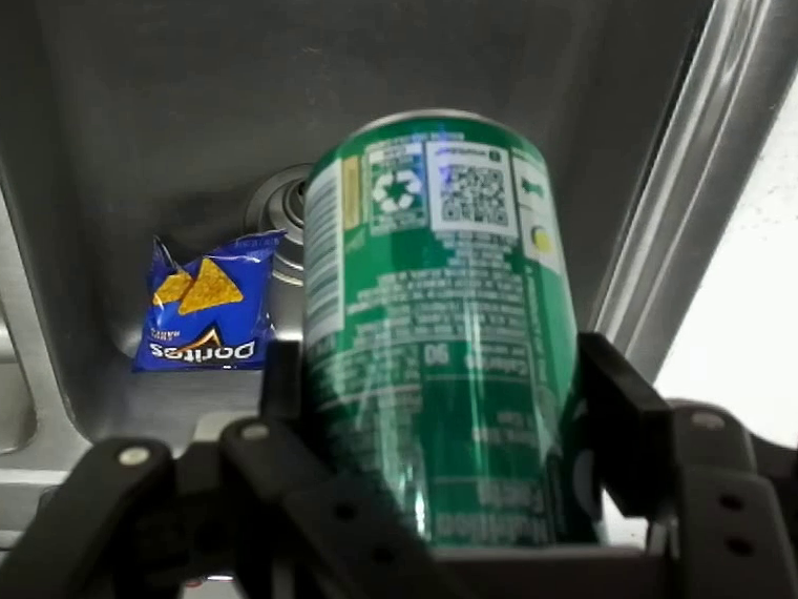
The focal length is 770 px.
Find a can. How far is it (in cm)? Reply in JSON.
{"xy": [442, 403], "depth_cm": 13.2}
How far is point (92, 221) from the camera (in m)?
0.569
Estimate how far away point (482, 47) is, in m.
0.481
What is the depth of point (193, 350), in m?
0.578
